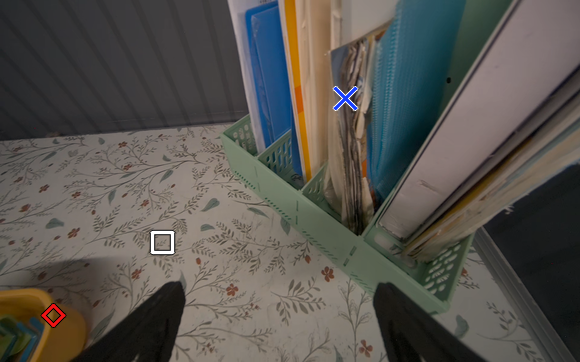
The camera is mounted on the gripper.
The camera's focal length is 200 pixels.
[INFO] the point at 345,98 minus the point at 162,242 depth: -14.4 centimetres
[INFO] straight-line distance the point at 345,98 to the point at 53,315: 35.7 centimetres
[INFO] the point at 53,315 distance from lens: 21.3 centimetres
